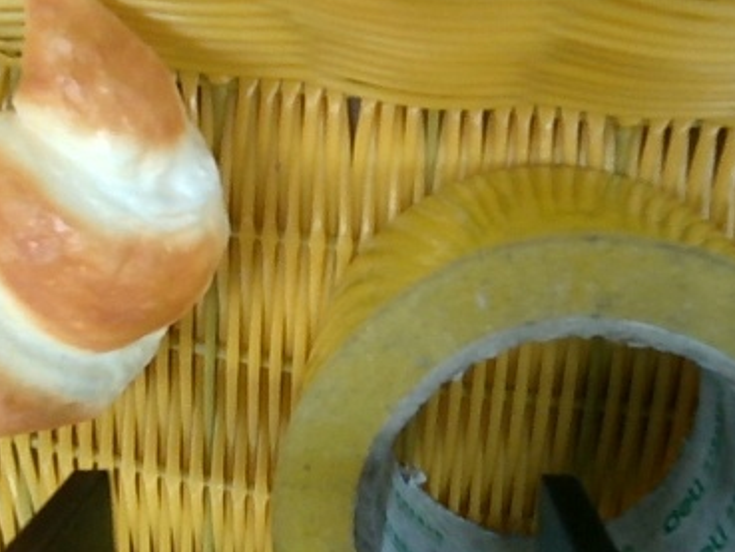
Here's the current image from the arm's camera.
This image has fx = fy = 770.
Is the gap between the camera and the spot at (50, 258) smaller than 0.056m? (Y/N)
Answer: N
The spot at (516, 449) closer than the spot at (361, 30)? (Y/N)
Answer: N
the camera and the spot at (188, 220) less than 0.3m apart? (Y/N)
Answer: Y
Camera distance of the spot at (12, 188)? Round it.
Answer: Estimated at 0.13m.
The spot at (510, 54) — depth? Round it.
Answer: Maybe 0.13m.
